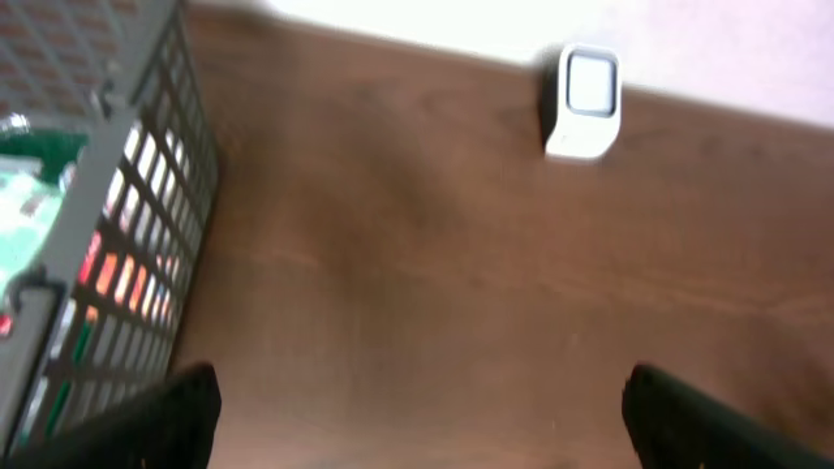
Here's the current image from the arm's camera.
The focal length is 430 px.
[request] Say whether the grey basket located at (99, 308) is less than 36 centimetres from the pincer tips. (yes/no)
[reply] yes
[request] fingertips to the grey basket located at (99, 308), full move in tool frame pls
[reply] 17.1 centimetres left / 6.2 centimetres down / 11.3 centimetres forward
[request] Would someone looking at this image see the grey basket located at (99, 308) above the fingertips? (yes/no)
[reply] yes
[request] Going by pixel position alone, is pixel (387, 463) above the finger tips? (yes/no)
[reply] no
